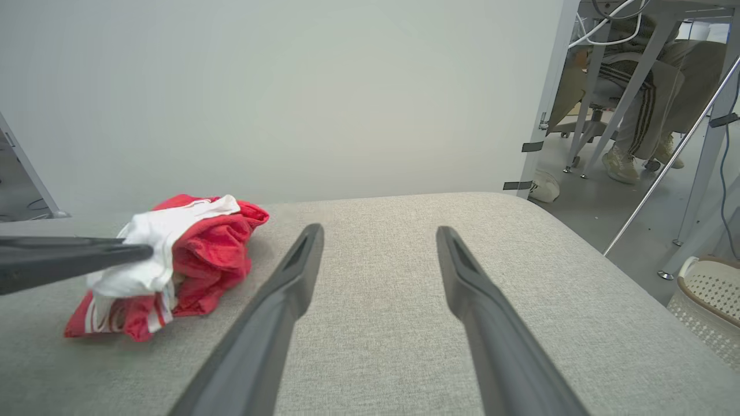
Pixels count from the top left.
<question>What's the camera depth reading for pixel [684, 217] (cm)?</question>
<answer>108.5 cm</answer>
<question>checking depth order, pixel [305, 163] or pixel [325, 75] nearer the camera?</question>
<answer>pixel [325, 75]</answer>
<question>quick q: pixel [188, 76] under 40 cm from the cam?</question>
<answer>no</answer>
